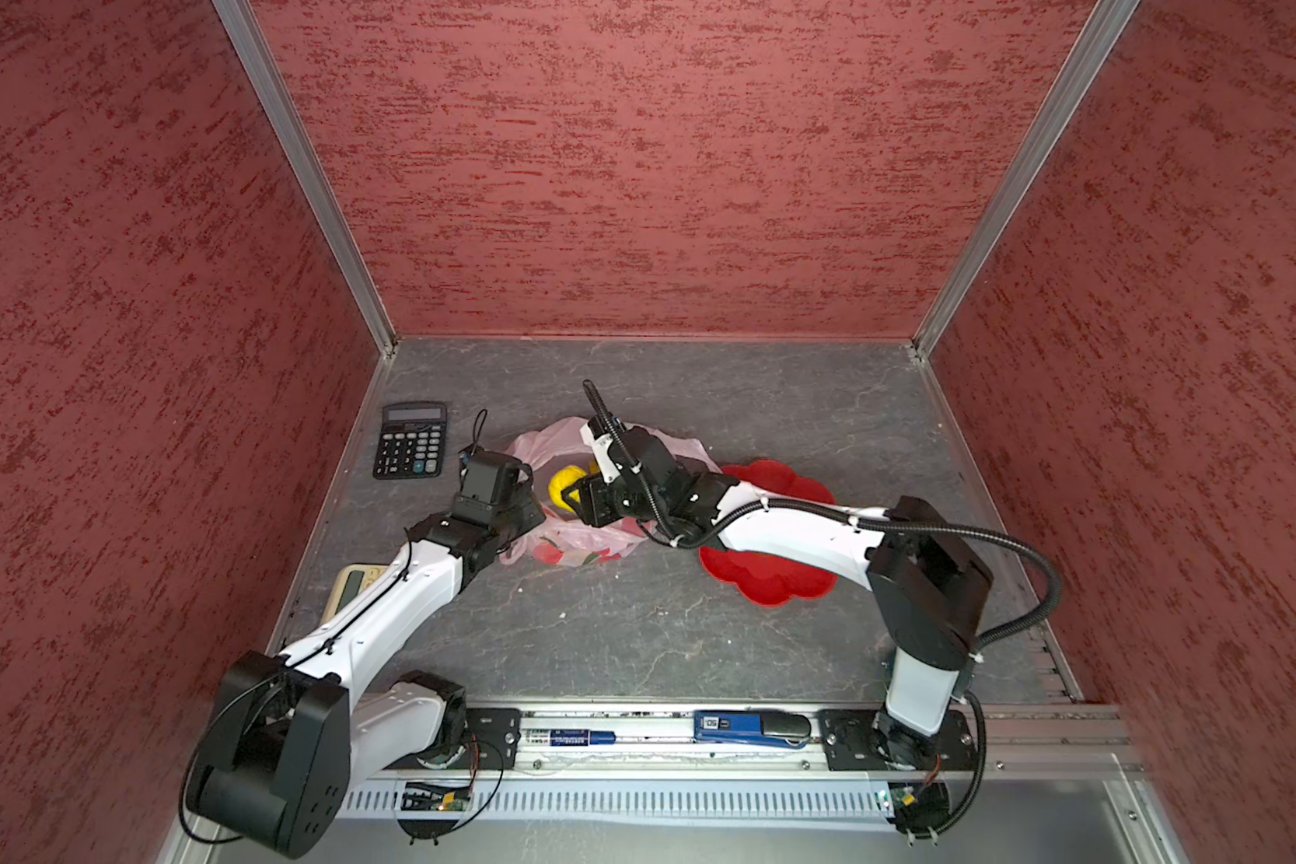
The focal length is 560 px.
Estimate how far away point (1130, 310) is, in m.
0.762
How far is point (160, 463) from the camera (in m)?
0.672
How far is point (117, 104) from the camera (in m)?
0.613
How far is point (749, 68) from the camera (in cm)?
83.4
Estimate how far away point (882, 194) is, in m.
0.997
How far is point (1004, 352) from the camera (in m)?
1.021
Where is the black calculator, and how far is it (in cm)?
(411, 442), 103.7 cm
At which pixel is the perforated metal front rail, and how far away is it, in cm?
(370, 799), 71.6 cm
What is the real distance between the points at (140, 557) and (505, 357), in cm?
69.2
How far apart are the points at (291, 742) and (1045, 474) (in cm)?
105.8
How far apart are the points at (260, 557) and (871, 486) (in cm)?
101.3
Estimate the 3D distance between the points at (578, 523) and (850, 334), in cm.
78.6
